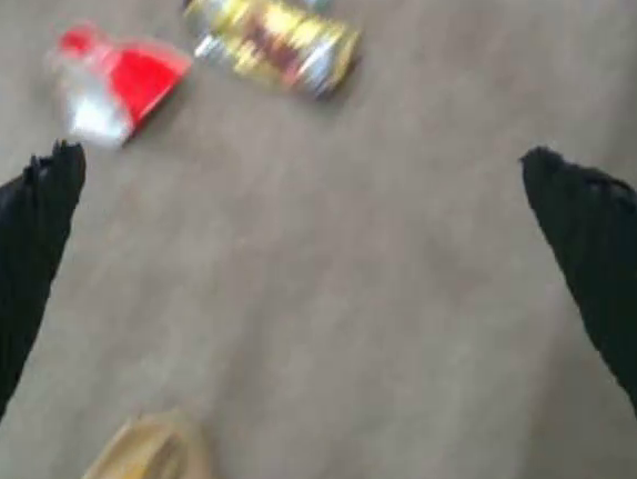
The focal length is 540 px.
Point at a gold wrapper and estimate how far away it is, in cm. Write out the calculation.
Pixel: (268, 40)
Opposite edges: (184, 5), (348, 71)
Span in the image = √((348 − 184)² + (71 − 5)²) = 177 px
True span ≈ 20.1 cm
Distance = focal length × true span / span in the image = 540 × 20.1 / 177 = 61.3 cm
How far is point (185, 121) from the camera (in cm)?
57.8
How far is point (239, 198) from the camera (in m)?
0.538
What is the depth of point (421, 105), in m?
0.569
